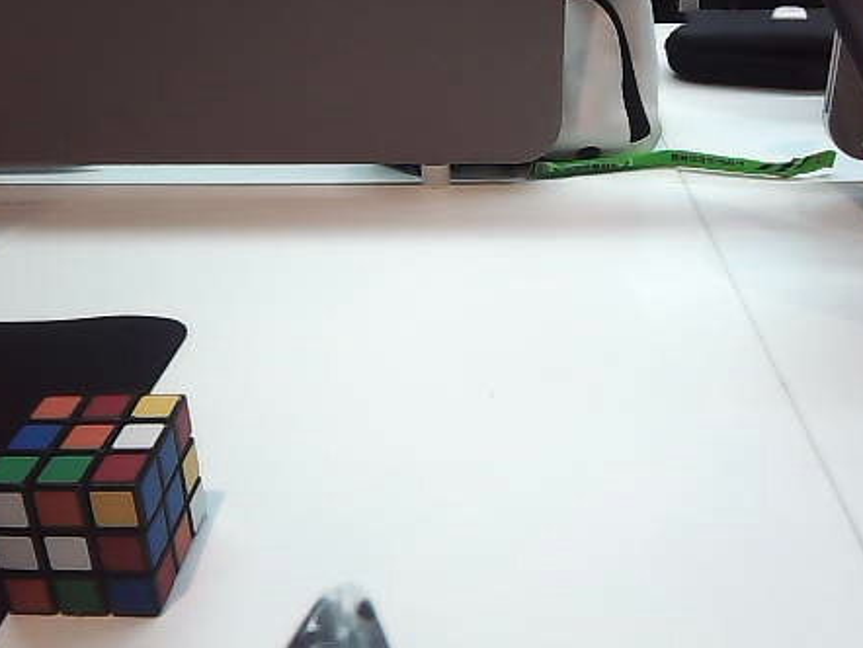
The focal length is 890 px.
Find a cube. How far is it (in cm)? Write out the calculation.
Pixel: (92, 500)
Opposite edges: (93, 397), (93, 613)
Span in the image = 613 - 397 = 216 px
Actual span ≈ 7.8 cm
Depth = focal length * actual span / span in the image = 890 * 7.8 / 216 = 32.1 cm
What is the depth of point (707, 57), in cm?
99.2
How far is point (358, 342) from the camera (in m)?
0.501
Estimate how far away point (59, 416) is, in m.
0.339
